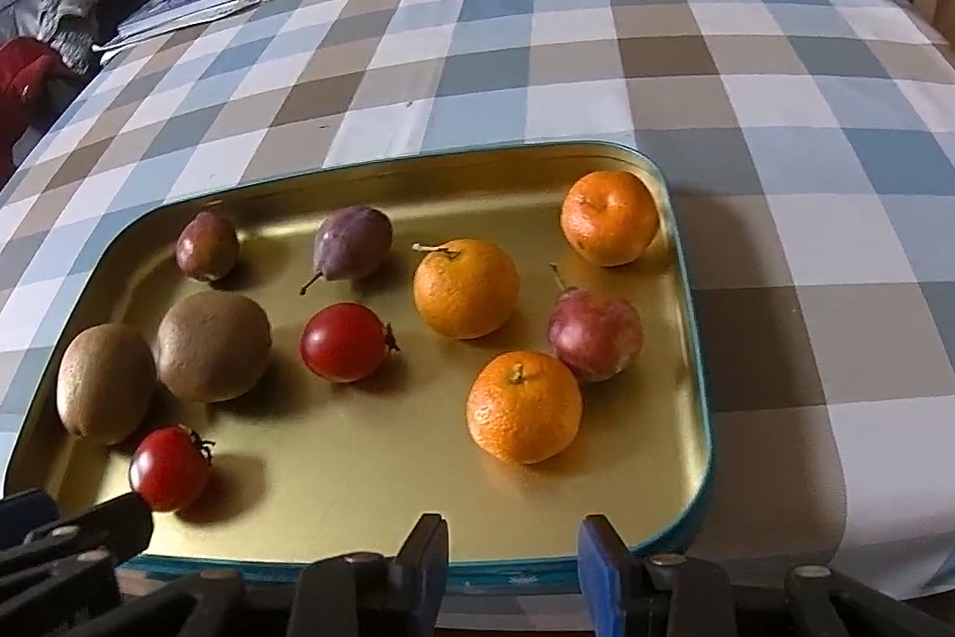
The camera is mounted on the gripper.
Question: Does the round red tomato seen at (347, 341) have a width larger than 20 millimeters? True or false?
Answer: true

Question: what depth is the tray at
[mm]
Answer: I'd say 260 millimeters.

